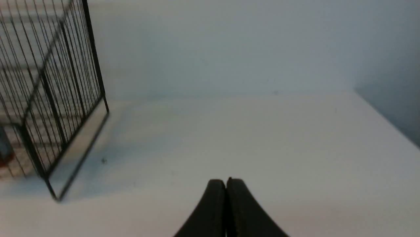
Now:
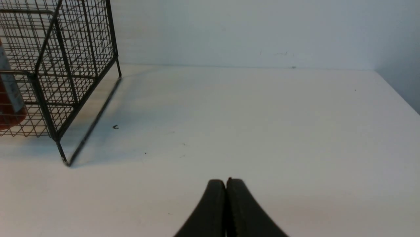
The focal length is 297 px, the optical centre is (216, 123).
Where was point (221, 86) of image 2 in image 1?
[207, 115]
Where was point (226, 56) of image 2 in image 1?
[209, 85]
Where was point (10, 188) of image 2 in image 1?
[1, 228]
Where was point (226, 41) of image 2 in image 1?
[208, 72]
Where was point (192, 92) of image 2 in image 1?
[178, 122]
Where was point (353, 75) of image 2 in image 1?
[331, 95]
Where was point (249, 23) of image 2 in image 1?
[229, 54]
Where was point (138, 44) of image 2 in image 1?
[125, 80]
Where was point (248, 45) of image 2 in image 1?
[229, 74]
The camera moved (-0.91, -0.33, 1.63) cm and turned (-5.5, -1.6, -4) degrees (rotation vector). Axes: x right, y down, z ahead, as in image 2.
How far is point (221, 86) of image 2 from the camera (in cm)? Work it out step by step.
Same point in image 1: (207, 115)
Lens distortion: small
With the camera's turn undone = (207, 115) rotated by (5.5, 1.6, 4) degrees = (217, 86)
Parallax in x = 217 - 221 = -4 px, too small to triangulate
Estimated depth ≈ 53.4 cm
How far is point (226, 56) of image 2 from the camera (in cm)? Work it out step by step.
Same point in image 1: (209, 85)
Lens distortion: small
With the camera's turn undone = (209, 85) rotated by (5.5, 1.6, 4) degrees = (221, 55)
Parallax in x = 221 - 226 = -5 px, too small to triangulate
Estimated depth ≈ 59.5 cm
